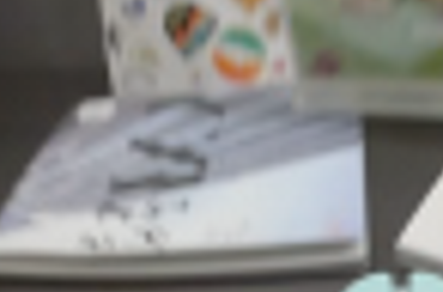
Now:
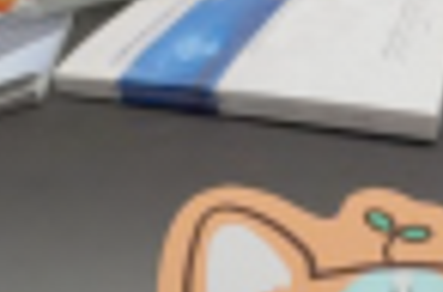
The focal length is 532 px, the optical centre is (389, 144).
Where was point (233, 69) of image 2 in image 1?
out of view
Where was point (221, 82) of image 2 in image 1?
out of view
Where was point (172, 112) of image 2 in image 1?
out of view
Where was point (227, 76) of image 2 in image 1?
out of view
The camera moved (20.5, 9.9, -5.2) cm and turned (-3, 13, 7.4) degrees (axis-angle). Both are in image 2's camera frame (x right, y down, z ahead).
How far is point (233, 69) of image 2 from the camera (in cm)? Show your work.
Match in image 1: out of view, so can't triangulate
Estimated depth ≈ 33.6 cm
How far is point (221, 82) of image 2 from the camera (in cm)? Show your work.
Match in image 1: out of view, so can't triangulate
Estimated depth ≈ 32.5 cm
